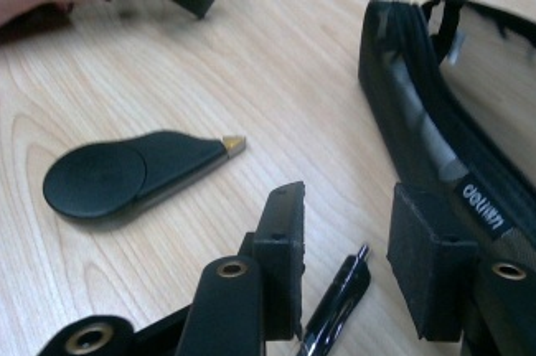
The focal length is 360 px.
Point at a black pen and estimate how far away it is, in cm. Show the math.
Location: (345, 290)
Edges: (311, 316), (338, 332)
Size in the image = sqrt((338 - 311)**2 + (332 - 316)**2) = 31 px
Actual size ~ 1.4 cm
Depth = focal length * actual size / size in the image = 360 * 1.4 / 31 = 16.3 cm
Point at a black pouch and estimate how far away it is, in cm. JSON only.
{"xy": [492, 98], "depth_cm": 26.8}
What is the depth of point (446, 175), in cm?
14.1
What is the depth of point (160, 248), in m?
0.18
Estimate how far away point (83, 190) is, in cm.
17.2
